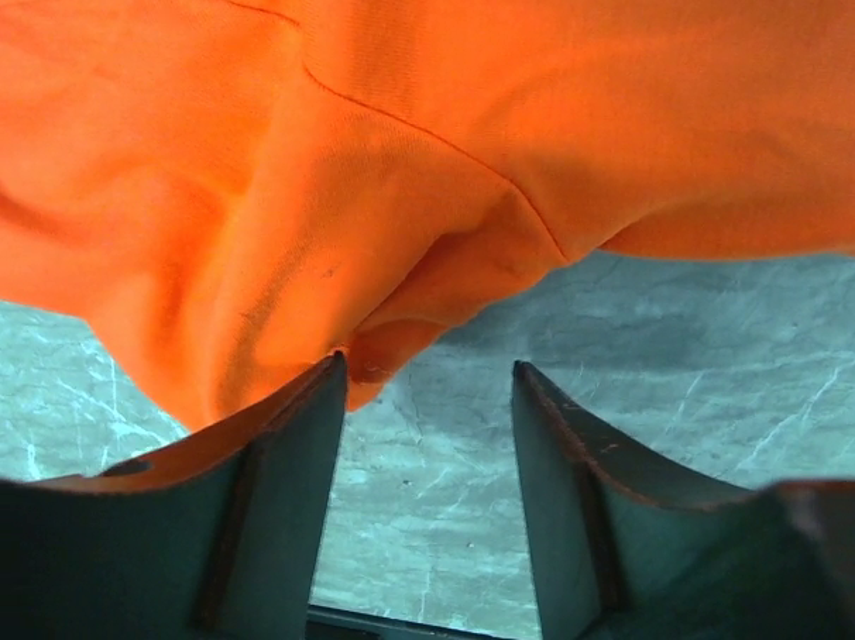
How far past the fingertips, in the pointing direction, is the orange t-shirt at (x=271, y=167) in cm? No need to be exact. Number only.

2

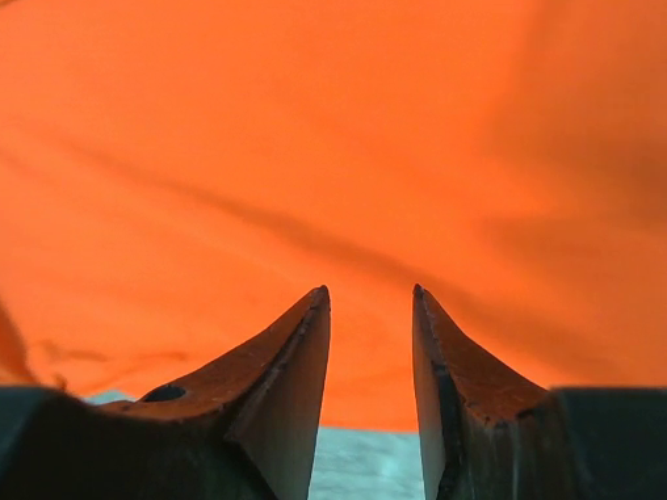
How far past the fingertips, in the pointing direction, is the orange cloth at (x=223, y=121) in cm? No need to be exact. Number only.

11

